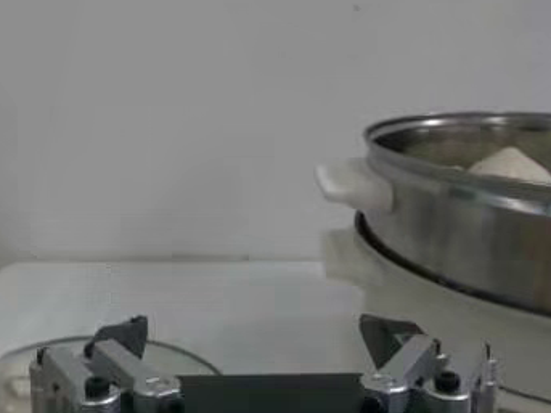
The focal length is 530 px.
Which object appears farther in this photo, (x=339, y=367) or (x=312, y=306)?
(x=312, y=306)

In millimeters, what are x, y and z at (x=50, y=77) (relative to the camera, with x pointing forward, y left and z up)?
(636, 283, 161)

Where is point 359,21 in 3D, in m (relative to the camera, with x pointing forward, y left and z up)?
(0.645, -0.099, 0.223)

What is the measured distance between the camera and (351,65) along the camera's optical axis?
2.167 feet

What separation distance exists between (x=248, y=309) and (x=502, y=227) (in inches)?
13.84

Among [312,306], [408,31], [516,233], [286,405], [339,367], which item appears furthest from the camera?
[408,31]

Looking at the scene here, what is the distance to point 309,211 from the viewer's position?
0.71m

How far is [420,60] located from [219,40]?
24.8cm

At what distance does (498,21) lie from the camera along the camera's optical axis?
657 mm

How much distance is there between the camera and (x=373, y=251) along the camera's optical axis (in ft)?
1.23

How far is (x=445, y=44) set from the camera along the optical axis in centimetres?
66.1

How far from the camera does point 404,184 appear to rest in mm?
341

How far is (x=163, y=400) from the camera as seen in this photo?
15.2 cm

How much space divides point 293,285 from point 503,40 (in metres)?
0.39

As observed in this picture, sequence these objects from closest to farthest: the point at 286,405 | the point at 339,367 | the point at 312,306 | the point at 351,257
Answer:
1. the point at 286,405
2. the point at 351,257
3. the point at 339,367
4. the point at 312,306

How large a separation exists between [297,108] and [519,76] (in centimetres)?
27.7

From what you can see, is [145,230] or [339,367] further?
[145,230]

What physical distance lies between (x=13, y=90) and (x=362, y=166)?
479mm

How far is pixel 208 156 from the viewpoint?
26.80 inches

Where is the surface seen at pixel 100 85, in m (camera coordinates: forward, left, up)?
(0.644, 0.221, 0.151)

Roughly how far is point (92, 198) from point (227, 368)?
0.32 m

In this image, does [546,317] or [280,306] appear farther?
[280,306]

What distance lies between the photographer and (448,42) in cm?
66.0
